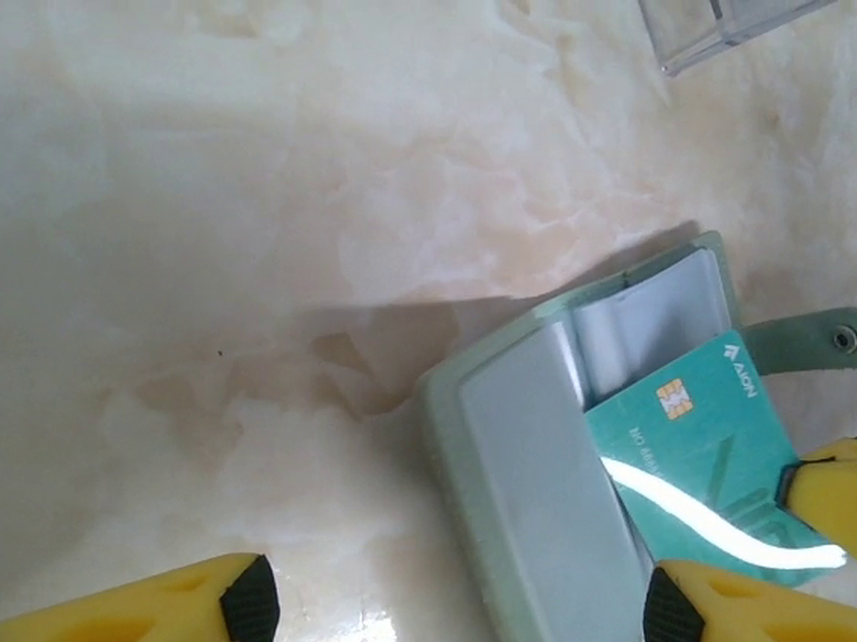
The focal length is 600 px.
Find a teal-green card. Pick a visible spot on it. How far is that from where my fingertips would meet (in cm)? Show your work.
Where the fingertips would meet: pixel (459, 585), depth ≈ 9.4 cm
Teal-green card: pixel (692, 439), depth ≈ 17.9 cm
Forward = object depth - fingertip depth = 17.9 - 9.4 = 8.5 cm
Right of the fingertips ≈ 7.1 cm
Down from the fingertips ≈ -1.3 cm
Straight-line distance = √(forward² + right² + down²) = √(8.5² + 7.1² + (-1.3)²) = 11.2 cm
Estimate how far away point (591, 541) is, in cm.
16.2
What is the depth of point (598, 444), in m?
0.17
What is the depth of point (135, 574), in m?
0.11
